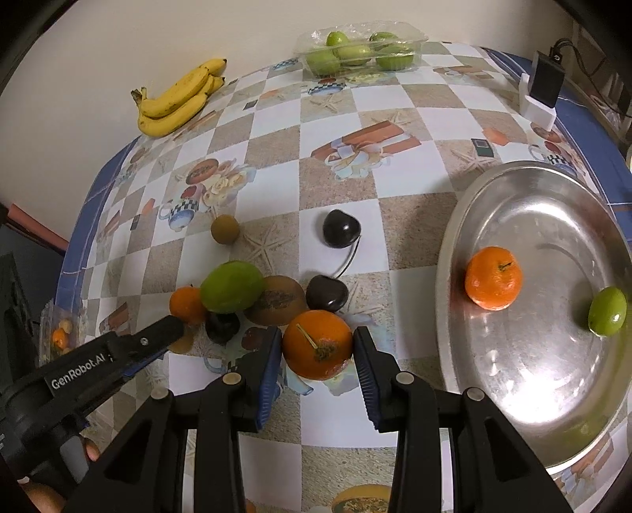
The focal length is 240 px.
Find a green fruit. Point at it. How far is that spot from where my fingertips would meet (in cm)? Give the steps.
Where the fingertips would meet: pixel (316, 338), depth ~ 12.9 cm
Green fruit: pixel (233, 285), depth ~ 15.3 cm
Ahead = object depth - fingertip depth = 15.3 - 12.9 = 2.4 cm
Right of the fingertips ~ -5.4 cm
Down from the fingertips ~ -2.7 cm
Total distance = sqrt(ahead**2 + right**2 + down**2) = sqrt(2.4**2 + (-5.4)**2 + (-2.7)**2) = 6.5 cm
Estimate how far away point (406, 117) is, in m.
0.208
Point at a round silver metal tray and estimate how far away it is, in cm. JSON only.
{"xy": [512, 203], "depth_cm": 14.1}
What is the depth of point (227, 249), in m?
0.213
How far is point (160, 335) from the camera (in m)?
0.134
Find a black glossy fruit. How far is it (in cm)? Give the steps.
Location: (326, 293)
Opposite edges: (306, 290), (348, 296)
Size in pixels = sqrt((348 - 306)**2 + (296 - 290)**2) = 42 px
Real size ~ 2.8 cm
Distance from the camera = focal length * real size / size in pixels = 240 * 2.8 / 42 = 16.0 cm
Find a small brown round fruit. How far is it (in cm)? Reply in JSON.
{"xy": [224, 229], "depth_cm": 19.9}
